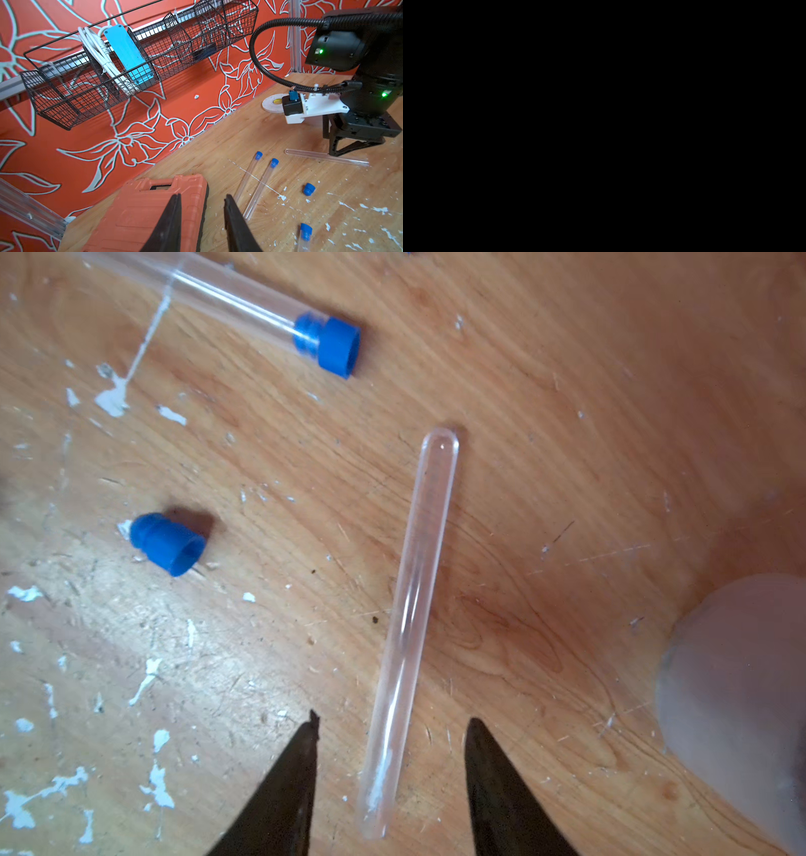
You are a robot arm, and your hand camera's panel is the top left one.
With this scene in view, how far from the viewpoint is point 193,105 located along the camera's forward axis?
1.918ft

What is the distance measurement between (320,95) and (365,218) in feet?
0.659

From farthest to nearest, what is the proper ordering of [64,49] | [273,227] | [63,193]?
1. [63,193]
2. [64,49]
3. [273,227]

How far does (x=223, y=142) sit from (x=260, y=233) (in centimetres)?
27.4

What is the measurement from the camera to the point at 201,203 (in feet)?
1.023

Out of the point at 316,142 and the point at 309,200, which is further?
the point at 316,142

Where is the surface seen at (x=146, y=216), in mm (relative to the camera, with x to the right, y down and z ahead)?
(-129, 199, 317)

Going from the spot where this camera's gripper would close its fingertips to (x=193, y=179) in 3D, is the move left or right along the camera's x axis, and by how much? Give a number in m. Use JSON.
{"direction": "left", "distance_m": 0.027}

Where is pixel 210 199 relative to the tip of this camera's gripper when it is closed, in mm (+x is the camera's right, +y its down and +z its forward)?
(17, 133, 260)

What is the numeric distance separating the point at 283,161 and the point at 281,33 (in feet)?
1.994

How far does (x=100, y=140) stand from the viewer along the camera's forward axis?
0.468m

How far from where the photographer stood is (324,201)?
0.267 meters

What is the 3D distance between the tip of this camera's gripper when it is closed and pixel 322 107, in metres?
0.259

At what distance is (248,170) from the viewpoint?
37.8 centimetres

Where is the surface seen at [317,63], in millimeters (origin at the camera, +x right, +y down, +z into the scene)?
(172, -82, 213)

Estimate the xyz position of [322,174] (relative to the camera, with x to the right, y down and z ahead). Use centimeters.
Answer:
(25.5, 10.7, 30.4)

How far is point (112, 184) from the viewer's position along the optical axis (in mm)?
525

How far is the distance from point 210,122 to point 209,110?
0.177 ft

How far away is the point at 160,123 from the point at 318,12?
792mm

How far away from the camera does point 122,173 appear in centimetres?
53.2

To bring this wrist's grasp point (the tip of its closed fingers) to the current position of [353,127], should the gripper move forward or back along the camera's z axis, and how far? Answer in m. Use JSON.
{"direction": "forward", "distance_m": 0.122}

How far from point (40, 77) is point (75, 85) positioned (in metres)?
0.068

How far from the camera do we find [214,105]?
0.633 meters

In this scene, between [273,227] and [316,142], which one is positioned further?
[316,142]

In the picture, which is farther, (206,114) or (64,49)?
(206,114)

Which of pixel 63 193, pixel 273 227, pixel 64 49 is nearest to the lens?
pixel 273 227

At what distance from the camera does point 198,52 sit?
0.392 metres
